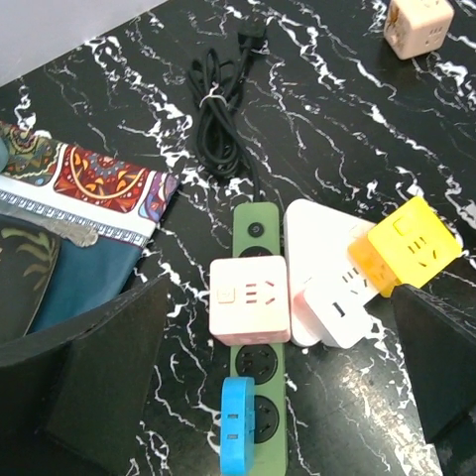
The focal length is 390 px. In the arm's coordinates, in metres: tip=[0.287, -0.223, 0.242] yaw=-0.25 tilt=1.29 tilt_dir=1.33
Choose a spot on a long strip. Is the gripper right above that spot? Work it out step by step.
Long strip: at (261, 362)
Going straight down, the gripper lands at: (290, 363)
Gap right in the picture ~ -0.025 m
Gap up in the picture ~ -0.003 m
Picture right, in the arm's axes = (cos(yaw), sin(yaw)) = (cos(-0.25), sin(-0.25)) = (0.969, -0.247)
Picture up, in the arm's axes = (-sin(yaw), cos(yaw)) = (0.247, 0.969)
Move = gap right * picture right + gap up * picture up = -0.025 * (0.969, -0.247) + (-0.003) * (0.247, 0.969) = (-0.025, 0.003) m
New position = tip + move = (0.287, -0.223) + (-0.025, 0.003) = (0.262, -0.220) m
Length of the move = sqrt((-0.025)**2 + 0.003**2) = 0.025 m
Lined up (within 0.02 m)? 0.025 >= 0.02, so no
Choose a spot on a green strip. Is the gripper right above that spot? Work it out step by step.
Green strip: at (256, 233)
Going straight down, the gripper lands at: (290, 363)
Gap right in the picture ~ -0.033 m
Gap up in the picture ~ 0.118 m
Picture right, in the arm's axes = (cos(yaw), sin(yaw)) = (cos(-0.25), sin(-0.25)) = (0.969, -0.247)
Picture up, in the arm's axes = (-sin(yaw), cos(yaw)) = (0.247, 0.969)
Move = gap right * picture right + gap up * picture up = -0.033 * (0.969, -0.247) + 0.118 * (0.247, 0.969) = (-0.003, 0.122) m
New position = tip + move = (0.287, -0.223) + (-0.003, 0.122) = (0.284, -0.101) m
Length of the move = sqrt((-0.003)**2 + 0.122**2) = 0.122 m
Lined up (within 0.02 m)? 0.122 >= 0.02, so no
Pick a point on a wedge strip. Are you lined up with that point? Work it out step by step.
Wedge strip: at (315, 233)
Going straight down, the gripper lands at: (290, 363)
Gap right in the picture ~ 0.023 m
Gap up in the picture ~ 0.110 m
Picture right, in the arm's axes = (cos(yaw), sin(yaw)) = (cos(-0.25), sin(-0.25)) = (0.969, -0.247)
Picture up, in the arm's axes = (-sin(yaw), cos(yaw)) = (0.247, 0.969)
Move = gap right * picture right + gap up * picture up = 0.023 * (0.969, -0.247) + 0.110 * (0.247, 0.969) = (0.049, 0.101) m
New position = tip + move = (0.287, -0.223) + (0.049, 0.101) = (0.336, -0.122) m
Length of the move = sqrt(0.049**2 + 0.101**2) = 0.112 m
Lined up (within 0.02 m)? 0.112 >= 0.02, so no
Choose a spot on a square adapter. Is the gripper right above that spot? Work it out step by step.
Square adapter: at (251, 297)
Going straight down, the gripper lands at: (290, 363)
Gap right in the picture ~ -0.028 m
Gap up in the picture ~ 0.037 m
Picture right, in the arm's axes = (cos(yaw), sin(yaw)) = (cos(-0.25), sin(-0.25)) = (0.969, -0.247)
Picture up, in the arm's axes = (-sin(yaw), cos(yaw)) = (0.247, 0.969)
Move = gap right * picture right + gap up * picture up = -0.028 * (0.969, -0.247) + 0.037 * (0.247, 0.969) = (-0.018, 0.043) m
New position = tip + move = (0.287, -0.223) + (-0.018, 0.043) = (0.269, -0.180) m
Length of the move = sqrt((-0.018)**2 + 0.043**2) = 0.047 m
Lined up (within 0.02 m)? 0.047 >= 0.02, so no
